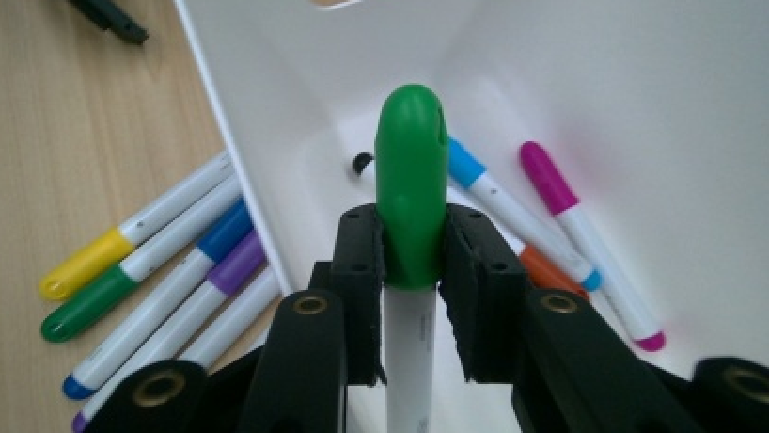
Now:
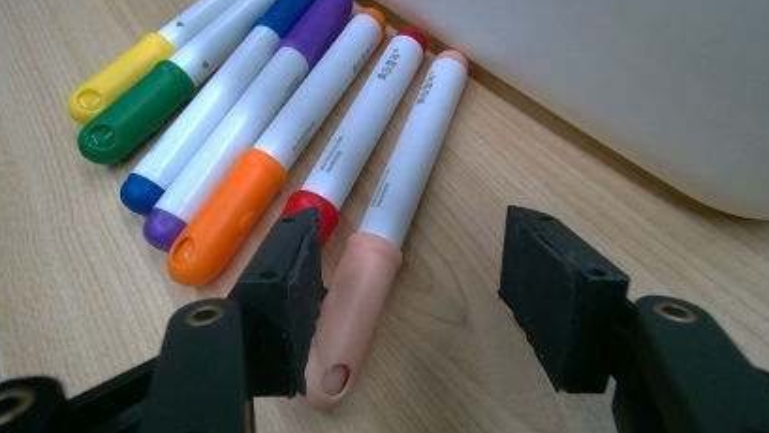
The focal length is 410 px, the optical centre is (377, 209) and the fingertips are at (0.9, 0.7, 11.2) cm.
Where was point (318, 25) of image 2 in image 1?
[242, 264]
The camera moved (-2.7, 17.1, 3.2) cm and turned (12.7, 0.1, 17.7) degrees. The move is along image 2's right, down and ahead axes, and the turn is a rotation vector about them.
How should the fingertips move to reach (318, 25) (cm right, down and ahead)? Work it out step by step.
Match in image 1: (242, 264)
Lens distortion: small
Corrected for the turn = (242, 264) rotated by (-12.7, -0.1, -17.7) degrees = (271, 402)
Parallax in y = 402 − 25 = 377 px
Pixels from centre = 402 − 209 = 193 px
Depth = (focal length × move down − pixels from centre × move ahead) / parallax = (410 × 17.1 − 193 × 3.2) / 377 = (7011 − 617.6) / 377 = 6393.4 / 377 = 17.0 cm
Right of the camera = (x − centre x) × depth / focal length = (318 − 377) × 17.0 / 410 = -2.4 cm
Down from the camera = (y − centre y) × depth / focal length = (25 − 209) × 17.0 / 410 = -7.6 cm
From the fingertips = (right, down, depth) − fingertips = (-2.4, -7.6, 17.0) − (0.9, 0.7, 11.2) = (-3.3, -8.3, 5.8) cm
Is that point where the fingertips would close? no
